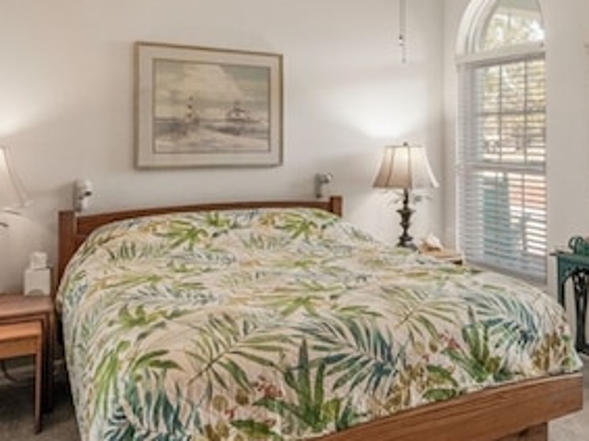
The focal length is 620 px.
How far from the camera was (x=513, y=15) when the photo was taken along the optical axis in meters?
4.15

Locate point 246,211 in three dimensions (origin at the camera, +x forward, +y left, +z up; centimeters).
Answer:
(391, 26, 7)

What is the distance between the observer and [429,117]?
4.72m

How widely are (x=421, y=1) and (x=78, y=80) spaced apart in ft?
8.15

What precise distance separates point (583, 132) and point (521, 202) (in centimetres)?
80

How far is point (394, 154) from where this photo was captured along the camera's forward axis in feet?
13.7

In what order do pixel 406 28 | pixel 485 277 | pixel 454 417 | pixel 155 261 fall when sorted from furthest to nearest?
1. pixel 406 28
2. pixel 155 261
3. pixel 485 277
4. pixel 454 417

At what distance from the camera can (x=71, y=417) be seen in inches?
133

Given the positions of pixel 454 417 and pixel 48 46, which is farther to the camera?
pixel 48 46

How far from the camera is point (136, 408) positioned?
1879 mm

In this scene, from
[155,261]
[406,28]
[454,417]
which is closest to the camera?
[454,417]

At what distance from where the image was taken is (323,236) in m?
3.75

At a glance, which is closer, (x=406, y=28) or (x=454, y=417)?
(x=454, y=417)

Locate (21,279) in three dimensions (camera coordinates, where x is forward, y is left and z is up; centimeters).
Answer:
(377, 141, -28)

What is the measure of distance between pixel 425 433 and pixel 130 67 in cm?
272

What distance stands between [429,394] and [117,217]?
2256mm

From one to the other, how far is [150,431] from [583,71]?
119 inches

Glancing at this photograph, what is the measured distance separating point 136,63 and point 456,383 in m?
2.66

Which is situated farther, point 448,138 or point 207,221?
point 448,138

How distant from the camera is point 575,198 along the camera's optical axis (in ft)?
12.0

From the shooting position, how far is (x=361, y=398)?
6.90 ft

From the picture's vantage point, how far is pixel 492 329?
231cm

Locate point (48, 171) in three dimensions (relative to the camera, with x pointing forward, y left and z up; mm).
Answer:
(3767, 1311, 296)
